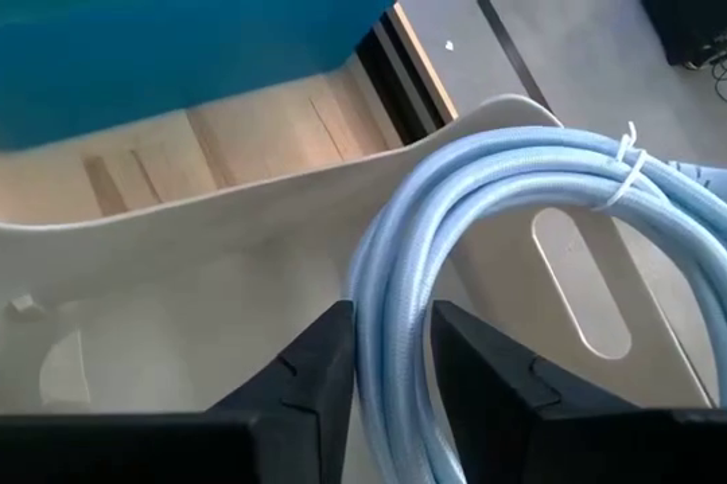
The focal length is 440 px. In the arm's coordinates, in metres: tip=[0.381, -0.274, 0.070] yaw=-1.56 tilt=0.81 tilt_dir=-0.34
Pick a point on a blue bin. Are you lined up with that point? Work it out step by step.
Blue bin: at (45, 71)
Spot straight below the gripper: (398, 317)
Offset right in the picture ≈ -0.098 m
Offset up in the picture ≈ 0.068 m
Picture right, in the arm's axes = (cos(yaw), sin(yaw)) = (cos(-1.56), sin(-1.56)) = (0.011, -1.000)
Picture up, in the arm's axes = (-sin(yaw), cos(yaw)) = (1.000, 0.011)
Move = offset right × picture right + offset up × picture up = -0.098 × (0.011, -1.000) + 0.068 × (1.000, 0.011) = (0.067, 0.099) m
New position = tip + move = (0.381, -0.274) + (0.067, 0.099) = (0.448, -0.175) m
Distance to move = √(0.067² + 0.099²) = 0.120 m
Lined up (within 0.02 m)? 0.120 ≥ 0.02, so no
